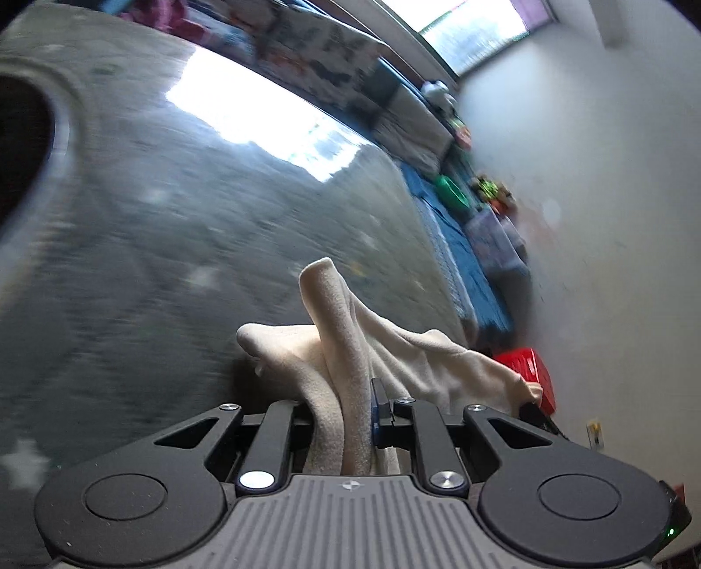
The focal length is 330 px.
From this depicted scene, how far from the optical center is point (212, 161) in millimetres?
247

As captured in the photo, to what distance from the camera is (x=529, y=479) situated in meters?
0.054

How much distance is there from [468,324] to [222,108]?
1354 mm

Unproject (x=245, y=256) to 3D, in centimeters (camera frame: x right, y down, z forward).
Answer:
(-7.7, -3.6, 22.6)

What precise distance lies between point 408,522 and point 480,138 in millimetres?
2893

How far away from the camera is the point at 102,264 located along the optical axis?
142 millimetres

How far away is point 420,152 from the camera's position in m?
1.970

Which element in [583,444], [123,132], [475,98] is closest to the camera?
[123,132]

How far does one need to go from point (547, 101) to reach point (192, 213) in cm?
284.3

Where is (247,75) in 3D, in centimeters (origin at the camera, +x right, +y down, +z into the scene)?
(-15.1, -33.2, 36.5)

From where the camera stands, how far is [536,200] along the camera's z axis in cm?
194.9

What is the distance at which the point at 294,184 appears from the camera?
320 mm

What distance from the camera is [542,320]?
1841 mm

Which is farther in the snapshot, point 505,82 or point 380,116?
point 505,82

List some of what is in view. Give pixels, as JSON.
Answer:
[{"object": "cream fleece garment", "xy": [351, 332]}, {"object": "round dark cooktop", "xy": [21, 144]}, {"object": "red basket", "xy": [529, 372]}]

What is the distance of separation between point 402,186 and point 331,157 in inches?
7.91

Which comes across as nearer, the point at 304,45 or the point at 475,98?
the point at 304,45

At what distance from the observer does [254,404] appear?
7.01 inches
